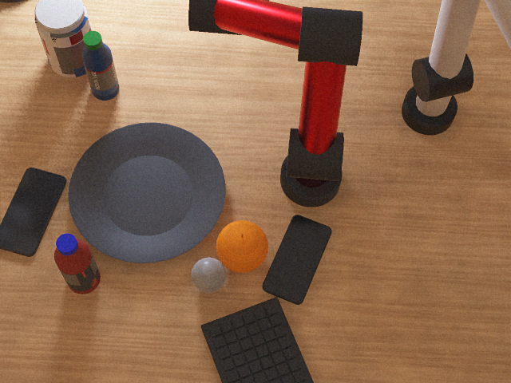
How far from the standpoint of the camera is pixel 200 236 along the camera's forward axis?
1.351 meters

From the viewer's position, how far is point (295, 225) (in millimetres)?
1376

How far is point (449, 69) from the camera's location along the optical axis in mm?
1326

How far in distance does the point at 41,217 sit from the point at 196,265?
285 millimetres

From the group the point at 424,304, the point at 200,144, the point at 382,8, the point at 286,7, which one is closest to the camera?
the point at 286,7

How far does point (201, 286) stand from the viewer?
1.292 metres

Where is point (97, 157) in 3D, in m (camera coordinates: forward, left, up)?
(1.417, 0.273, 0.058)

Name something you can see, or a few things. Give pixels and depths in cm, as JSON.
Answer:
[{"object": "jar", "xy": [63, 34], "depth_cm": 139.2}, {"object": "phone", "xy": [30, 211], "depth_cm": 137.8}]

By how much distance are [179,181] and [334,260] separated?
298mm

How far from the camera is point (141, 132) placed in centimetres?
143.9

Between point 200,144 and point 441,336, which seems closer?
point 441,336

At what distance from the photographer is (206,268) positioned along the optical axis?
1288 mm

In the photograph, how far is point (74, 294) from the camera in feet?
4.346

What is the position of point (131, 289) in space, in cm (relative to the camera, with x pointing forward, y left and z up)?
(133.0, 20.1, -15.8)

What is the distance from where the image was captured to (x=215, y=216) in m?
1.366

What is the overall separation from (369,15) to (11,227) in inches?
30.30

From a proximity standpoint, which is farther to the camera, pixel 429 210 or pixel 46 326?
pixel 429 210

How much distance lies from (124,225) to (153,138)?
167 mm
